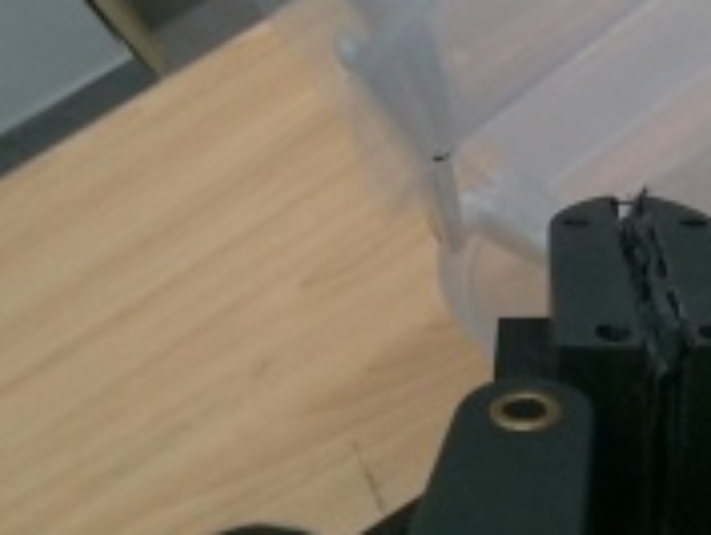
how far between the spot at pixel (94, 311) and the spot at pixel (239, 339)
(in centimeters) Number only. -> 8.1
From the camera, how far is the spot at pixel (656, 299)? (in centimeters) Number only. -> 8.9
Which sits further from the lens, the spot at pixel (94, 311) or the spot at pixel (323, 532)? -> spot at pixel (94, 311)
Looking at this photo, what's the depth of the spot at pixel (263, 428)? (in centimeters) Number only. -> 35.3
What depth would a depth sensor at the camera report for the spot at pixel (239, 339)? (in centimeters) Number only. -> 38.2
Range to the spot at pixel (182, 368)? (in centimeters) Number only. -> 38.7
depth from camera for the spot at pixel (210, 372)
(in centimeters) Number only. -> 38.0
